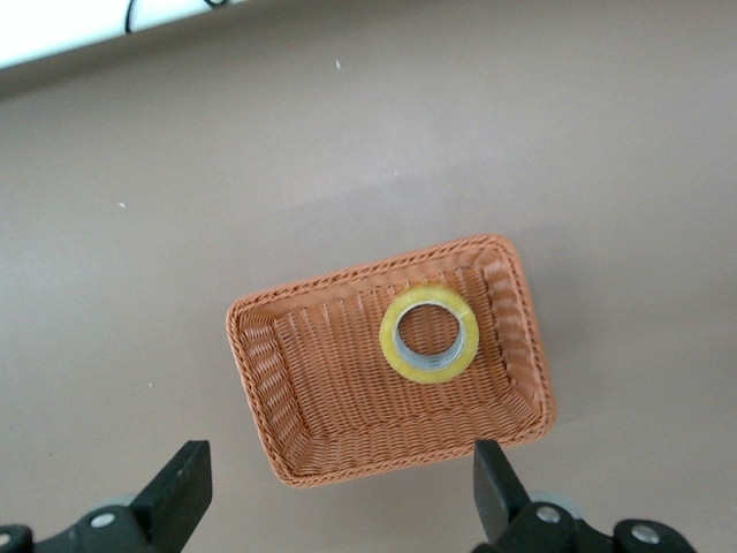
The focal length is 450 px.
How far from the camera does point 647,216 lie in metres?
0.53

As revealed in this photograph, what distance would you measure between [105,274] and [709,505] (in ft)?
2.75

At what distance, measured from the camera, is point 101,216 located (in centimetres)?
58.8

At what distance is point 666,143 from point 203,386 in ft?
2.14

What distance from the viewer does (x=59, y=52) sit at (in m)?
0.56

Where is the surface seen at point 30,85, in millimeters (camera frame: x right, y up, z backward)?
(-444, 254, -576)

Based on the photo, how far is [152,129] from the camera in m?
0.57

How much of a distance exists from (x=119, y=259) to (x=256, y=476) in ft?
1.14

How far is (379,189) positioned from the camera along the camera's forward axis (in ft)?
1.81

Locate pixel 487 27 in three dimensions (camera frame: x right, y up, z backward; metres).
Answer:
(0.135, 0.297, -0.517)

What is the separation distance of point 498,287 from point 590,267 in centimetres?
11.9

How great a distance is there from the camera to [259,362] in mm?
547

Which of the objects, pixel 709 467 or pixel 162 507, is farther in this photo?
pixel 709 467

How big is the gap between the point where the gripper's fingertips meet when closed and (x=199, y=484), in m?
0.05

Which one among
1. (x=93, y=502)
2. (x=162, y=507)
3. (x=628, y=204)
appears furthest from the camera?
(x=93, y=502)

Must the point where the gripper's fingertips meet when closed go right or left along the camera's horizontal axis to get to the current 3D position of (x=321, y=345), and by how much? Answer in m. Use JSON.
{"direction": "left", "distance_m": 0.054}

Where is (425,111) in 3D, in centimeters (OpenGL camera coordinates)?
(6.4, 20.4, -53.5)

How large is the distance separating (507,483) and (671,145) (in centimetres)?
54.5

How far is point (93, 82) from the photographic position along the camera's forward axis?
22.35 inches

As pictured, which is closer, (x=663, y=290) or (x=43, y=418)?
(x=663, y=290)

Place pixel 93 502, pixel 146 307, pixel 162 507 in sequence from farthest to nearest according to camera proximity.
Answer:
1. pixel 93 502
2. pixel 146 307
3. pixel 162 507

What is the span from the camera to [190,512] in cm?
13.4

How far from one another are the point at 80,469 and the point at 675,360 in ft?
2.68

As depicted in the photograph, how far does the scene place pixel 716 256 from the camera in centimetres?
52.4

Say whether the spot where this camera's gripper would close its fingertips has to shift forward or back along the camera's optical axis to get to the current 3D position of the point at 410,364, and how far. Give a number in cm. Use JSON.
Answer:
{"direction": "forward", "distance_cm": 35.0}

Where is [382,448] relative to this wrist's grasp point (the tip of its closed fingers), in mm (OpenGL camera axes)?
(24, -143, -383)

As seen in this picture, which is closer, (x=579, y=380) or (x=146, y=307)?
(x=579, y=380)
